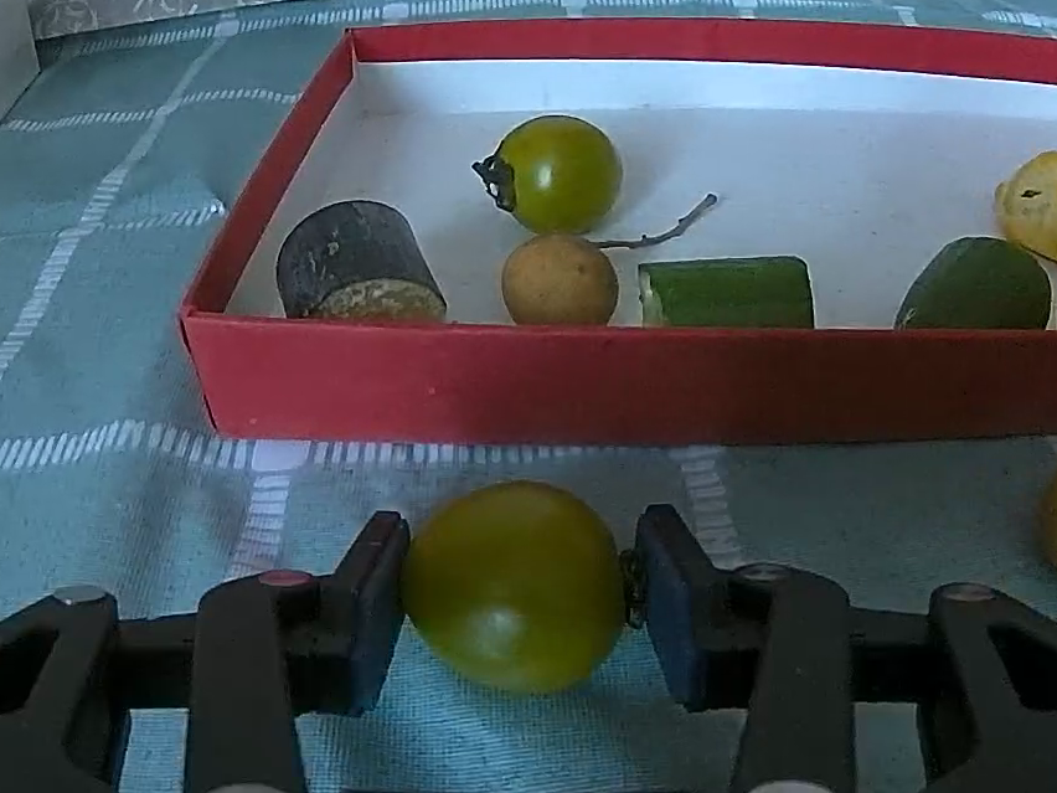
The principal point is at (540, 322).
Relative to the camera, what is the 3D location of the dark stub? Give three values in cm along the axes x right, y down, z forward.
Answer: [-3.6, -1.1, 19.6]
